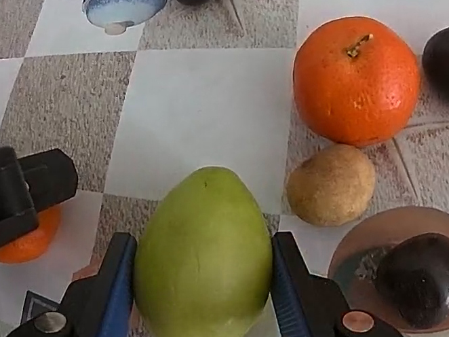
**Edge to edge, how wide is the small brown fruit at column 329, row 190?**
2.6 cm

